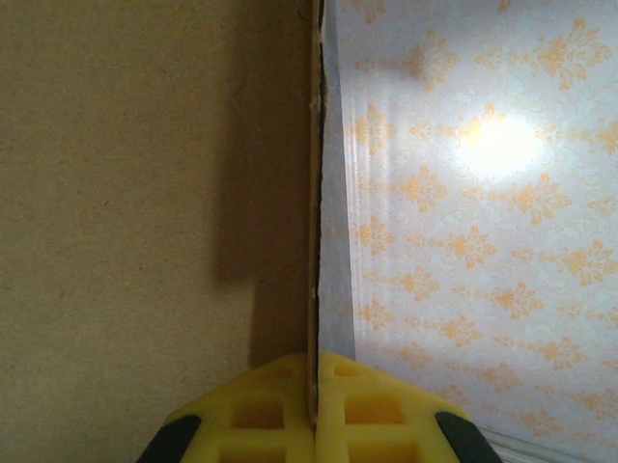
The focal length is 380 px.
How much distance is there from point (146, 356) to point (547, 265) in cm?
46.2

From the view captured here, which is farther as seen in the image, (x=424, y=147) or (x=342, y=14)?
(x=424, y=147)

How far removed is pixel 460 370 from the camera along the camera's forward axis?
57.0 cm

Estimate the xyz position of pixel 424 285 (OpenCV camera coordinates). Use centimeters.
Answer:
(15.4, 7.8, 51.9)

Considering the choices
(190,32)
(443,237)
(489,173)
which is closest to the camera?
(190,32)

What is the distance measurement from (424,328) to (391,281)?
9.2 centimetres

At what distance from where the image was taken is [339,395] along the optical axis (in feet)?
0.231

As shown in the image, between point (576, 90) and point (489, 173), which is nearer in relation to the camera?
point (576, 90)

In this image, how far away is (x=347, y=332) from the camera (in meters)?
0.602

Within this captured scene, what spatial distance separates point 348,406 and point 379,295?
0.503m

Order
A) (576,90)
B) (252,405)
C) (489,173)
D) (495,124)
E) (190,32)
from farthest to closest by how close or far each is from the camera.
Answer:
(489,173) > (495,124) > (576,90) > (190,32) > (252,405)

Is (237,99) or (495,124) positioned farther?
(495,124)

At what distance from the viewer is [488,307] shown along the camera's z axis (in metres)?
0.496

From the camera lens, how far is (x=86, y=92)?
94mm

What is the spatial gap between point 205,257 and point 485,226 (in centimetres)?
41.6

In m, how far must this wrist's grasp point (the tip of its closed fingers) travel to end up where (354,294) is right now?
0.493

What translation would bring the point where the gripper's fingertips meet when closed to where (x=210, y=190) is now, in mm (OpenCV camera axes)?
(-27, -45, 4)

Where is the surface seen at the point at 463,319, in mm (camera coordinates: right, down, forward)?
(210, 127, 522)

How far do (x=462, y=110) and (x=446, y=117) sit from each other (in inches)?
0.65

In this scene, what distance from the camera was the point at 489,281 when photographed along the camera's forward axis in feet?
1.566

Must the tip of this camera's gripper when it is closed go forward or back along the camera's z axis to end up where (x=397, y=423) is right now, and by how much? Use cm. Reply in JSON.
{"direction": "back", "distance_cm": 2.5}

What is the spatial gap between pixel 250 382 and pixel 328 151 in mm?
370

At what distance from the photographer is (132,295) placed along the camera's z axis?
10.2 centimetres

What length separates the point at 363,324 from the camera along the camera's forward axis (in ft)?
1.980

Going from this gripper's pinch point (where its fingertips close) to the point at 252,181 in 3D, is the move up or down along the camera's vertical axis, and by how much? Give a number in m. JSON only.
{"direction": "up", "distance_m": 0.047}

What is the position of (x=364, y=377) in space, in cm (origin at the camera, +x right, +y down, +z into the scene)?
(1.0, 3.0, 7.6)

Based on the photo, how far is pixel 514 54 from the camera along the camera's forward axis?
1.153ft
